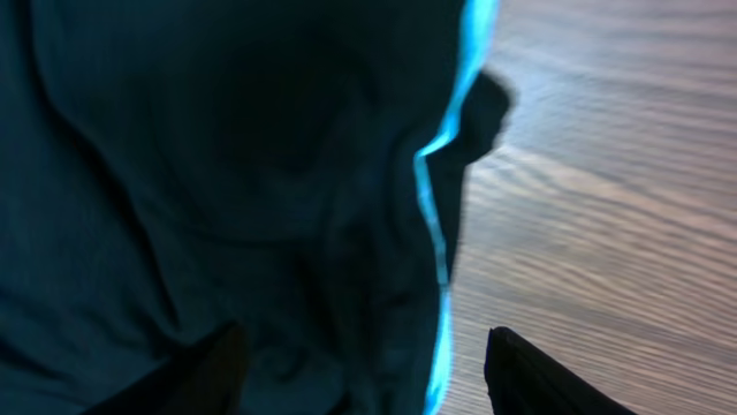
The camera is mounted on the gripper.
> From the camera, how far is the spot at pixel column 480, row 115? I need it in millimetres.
178 millimetres
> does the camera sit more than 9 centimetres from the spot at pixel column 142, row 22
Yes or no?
Yes
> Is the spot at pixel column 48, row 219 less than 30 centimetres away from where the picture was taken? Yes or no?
Yes
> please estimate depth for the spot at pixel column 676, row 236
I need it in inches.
7.7 inches
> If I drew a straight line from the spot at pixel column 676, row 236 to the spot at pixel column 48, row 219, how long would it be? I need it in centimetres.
33.5 centimetres
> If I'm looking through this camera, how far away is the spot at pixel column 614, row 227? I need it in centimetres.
19.4 centimetres
